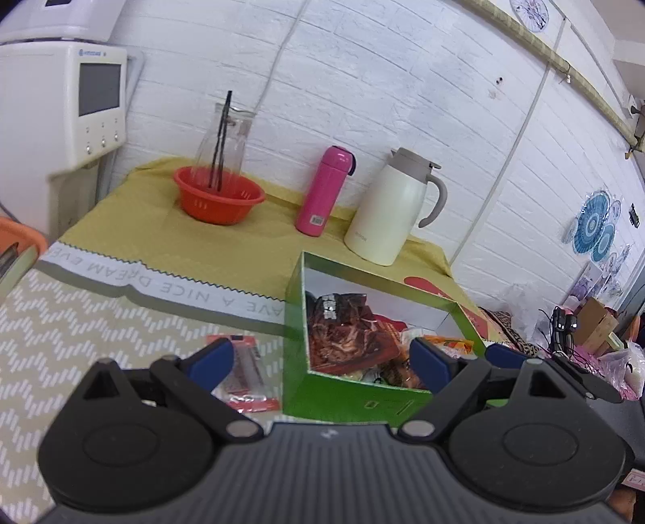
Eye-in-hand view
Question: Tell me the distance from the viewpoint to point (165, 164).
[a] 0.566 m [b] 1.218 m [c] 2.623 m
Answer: [a] 0.566 m

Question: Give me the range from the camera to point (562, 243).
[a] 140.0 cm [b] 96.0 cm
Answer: [b] 96.0 cm

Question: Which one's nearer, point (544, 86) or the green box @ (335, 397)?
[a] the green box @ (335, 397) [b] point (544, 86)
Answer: [a] the green box @ (335, 397)

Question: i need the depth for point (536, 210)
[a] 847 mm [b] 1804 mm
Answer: [a] 847 mm

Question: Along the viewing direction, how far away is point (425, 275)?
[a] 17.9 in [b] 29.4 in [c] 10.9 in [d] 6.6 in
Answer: [b] 29.4 in

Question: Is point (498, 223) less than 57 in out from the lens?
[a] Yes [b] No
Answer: [a] Yes

